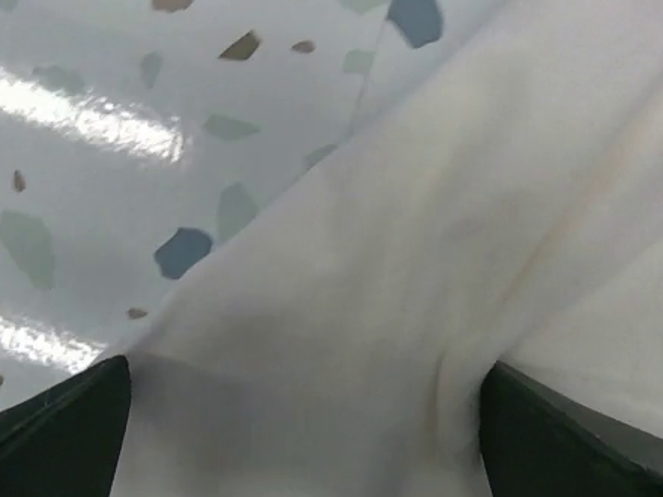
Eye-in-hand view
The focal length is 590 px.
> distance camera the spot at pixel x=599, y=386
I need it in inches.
5.7 in
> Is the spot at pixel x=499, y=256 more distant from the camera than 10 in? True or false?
False
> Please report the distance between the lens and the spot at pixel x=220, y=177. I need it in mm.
149 mm
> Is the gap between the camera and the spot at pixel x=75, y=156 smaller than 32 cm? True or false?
True
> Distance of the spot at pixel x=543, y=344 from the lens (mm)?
145 mm
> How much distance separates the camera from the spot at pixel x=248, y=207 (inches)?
5.9 in
